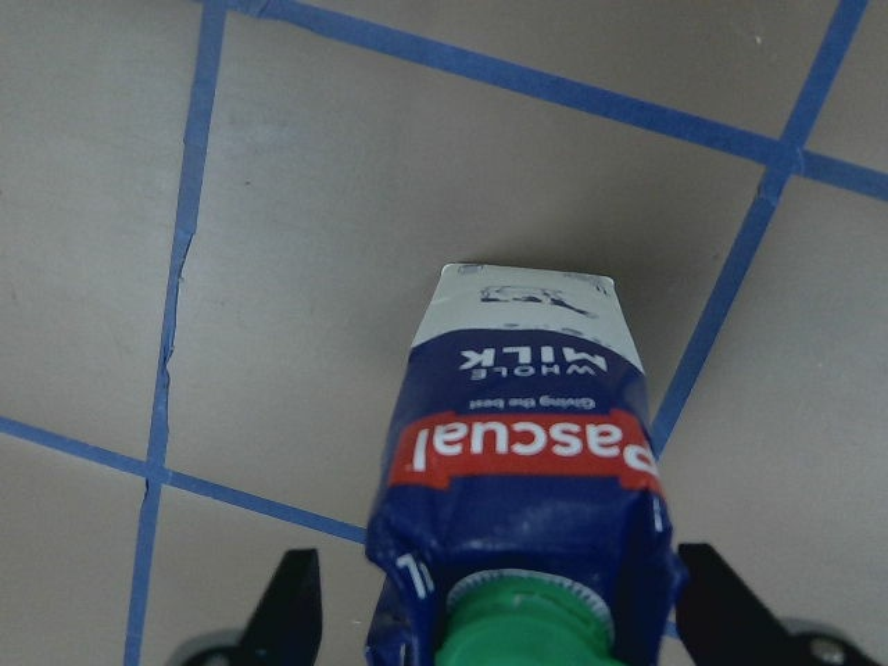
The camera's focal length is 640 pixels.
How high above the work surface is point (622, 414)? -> about 15 centimetres
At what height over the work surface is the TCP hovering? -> about 15 centimetres
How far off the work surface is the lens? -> about 28 centimetres
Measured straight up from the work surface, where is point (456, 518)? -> about 18 centimetres
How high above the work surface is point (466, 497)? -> about 18 centimetres
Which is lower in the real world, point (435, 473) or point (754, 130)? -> point (754, 130)
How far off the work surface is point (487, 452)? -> about 17 centimetres
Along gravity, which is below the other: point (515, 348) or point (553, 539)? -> point (515, 348)
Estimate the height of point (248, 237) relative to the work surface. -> about 0 centimetres
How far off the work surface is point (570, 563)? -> about 18 centimetres
